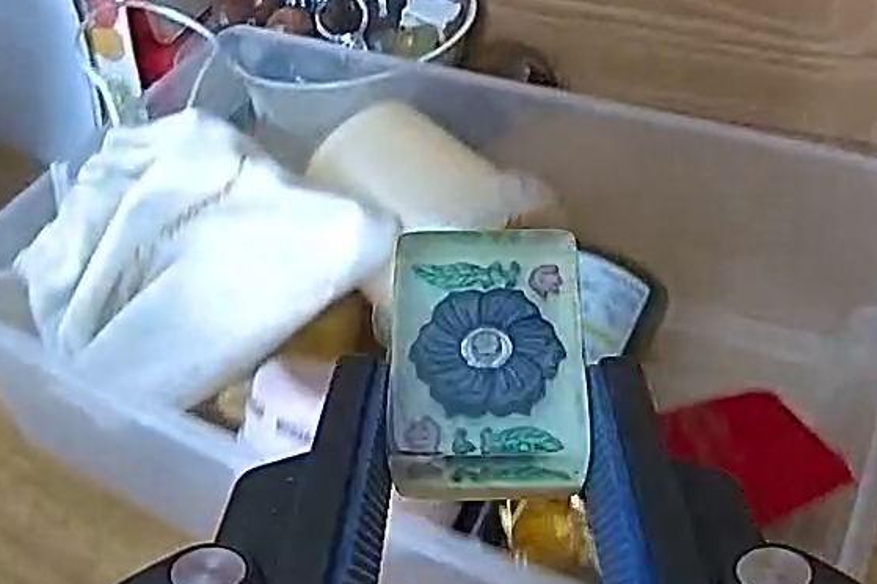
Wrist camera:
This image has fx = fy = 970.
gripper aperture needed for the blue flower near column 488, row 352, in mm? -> About 18 millimetres
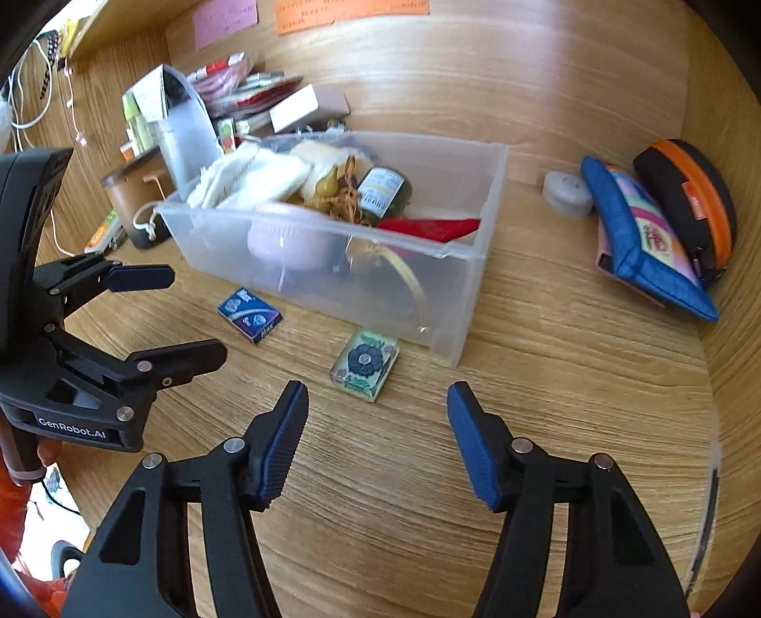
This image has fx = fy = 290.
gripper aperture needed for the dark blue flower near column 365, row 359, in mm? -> About 18 millimetres
